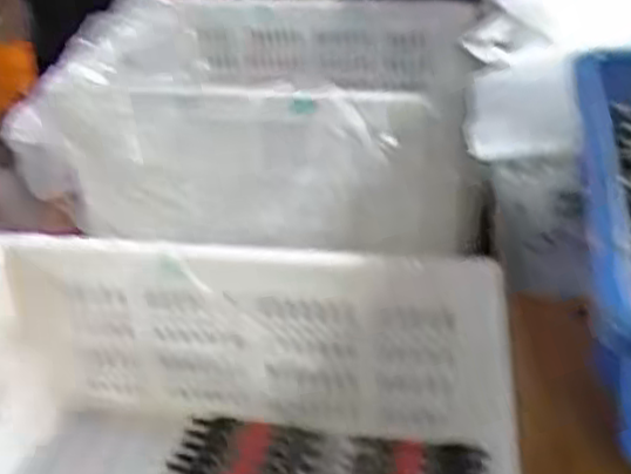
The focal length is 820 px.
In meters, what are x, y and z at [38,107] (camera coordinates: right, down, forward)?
(-0.319, -0.149, 0.932)

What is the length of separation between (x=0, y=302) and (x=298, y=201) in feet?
1.183

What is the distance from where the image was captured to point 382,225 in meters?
0.923

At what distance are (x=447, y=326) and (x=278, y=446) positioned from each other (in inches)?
7.62

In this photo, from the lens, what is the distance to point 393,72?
1109 mm

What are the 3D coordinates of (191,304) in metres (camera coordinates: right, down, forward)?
(-0.108, 0.059, 0.707)

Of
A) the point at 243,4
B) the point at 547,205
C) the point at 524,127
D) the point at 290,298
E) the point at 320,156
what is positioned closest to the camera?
the point at 547,205

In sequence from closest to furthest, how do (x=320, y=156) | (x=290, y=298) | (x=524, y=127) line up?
1. (x=524, y=127)
2. (x=290, y=298)
3. (x=320, y=156)

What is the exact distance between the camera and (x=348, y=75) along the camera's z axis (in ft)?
3.650

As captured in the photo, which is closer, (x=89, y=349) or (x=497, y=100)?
(x=497, y=100)

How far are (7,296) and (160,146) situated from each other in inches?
10.73

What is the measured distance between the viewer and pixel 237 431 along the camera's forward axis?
2.510 feet

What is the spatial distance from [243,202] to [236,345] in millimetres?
269

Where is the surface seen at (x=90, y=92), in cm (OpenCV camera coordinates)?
(-24.9, -16.1, 90.2)

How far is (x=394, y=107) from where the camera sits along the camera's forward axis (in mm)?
841

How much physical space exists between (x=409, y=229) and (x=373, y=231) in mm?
42

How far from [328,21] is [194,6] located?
0.183 m

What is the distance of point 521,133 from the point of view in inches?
21.61

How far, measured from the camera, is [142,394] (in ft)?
2.632

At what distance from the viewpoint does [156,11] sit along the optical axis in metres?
1.006

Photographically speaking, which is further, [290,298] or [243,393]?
[243,393]

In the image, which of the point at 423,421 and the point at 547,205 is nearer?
the point at 547,205

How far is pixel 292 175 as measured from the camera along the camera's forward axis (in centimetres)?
92.2
